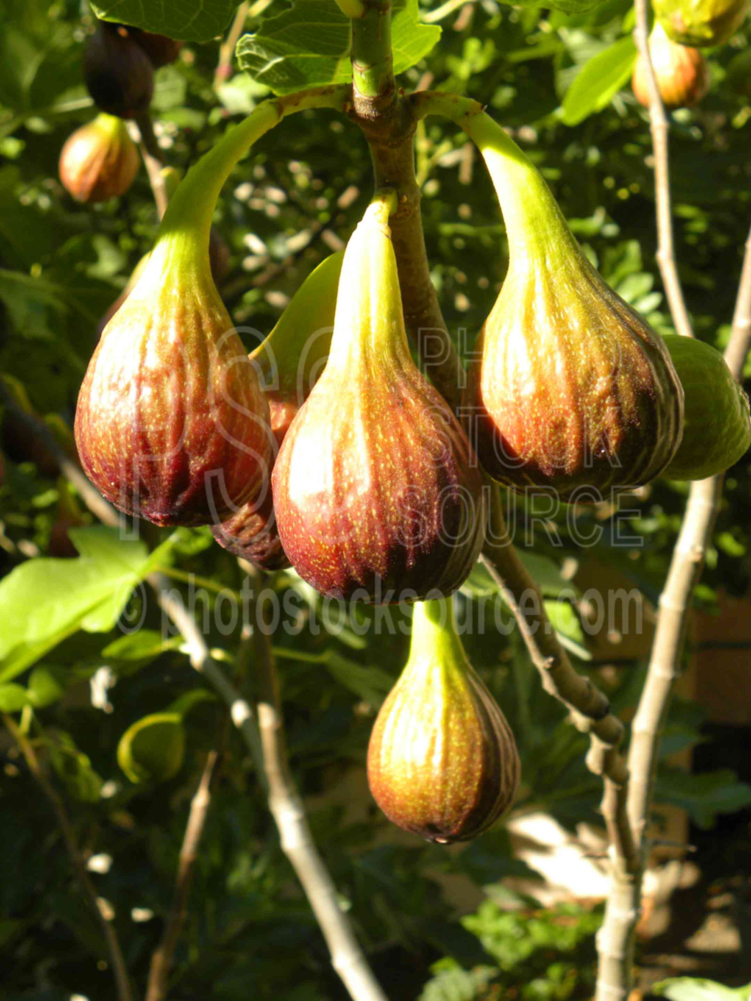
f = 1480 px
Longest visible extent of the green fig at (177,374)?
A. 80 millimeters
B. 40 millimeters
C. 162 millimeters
A
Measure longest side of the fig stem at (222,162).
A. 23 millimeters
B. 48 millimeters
B
